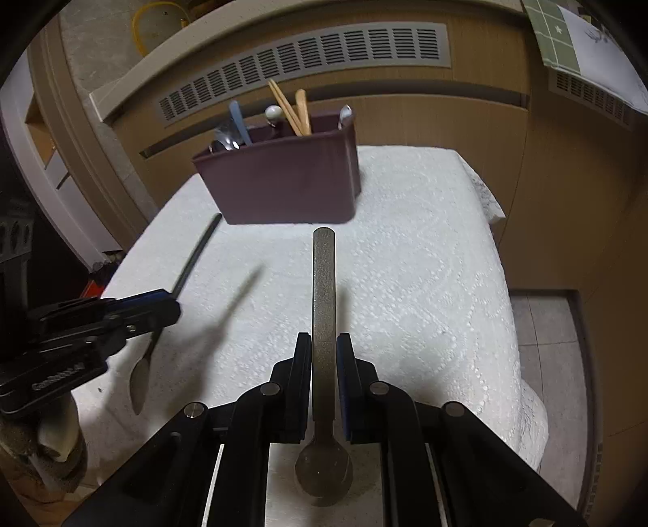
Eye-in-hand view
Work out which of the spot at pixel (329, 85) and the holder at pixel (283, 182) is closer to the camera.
Looks like the holder at pixel (283, 182).
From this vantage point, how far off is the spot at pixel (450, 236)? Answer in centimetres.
Estimated at 22.3 centimetres.
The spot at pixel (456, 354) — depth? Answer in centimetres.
15.2 centimetres or so.
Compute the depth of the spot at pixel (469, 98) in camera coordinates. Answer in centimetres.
Estimated at 27.8 centimetres.
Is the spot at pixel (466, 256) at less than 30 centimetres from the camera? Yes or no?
Yes
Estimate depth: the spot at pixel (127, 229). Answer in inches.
Looks like 21.2 inches.
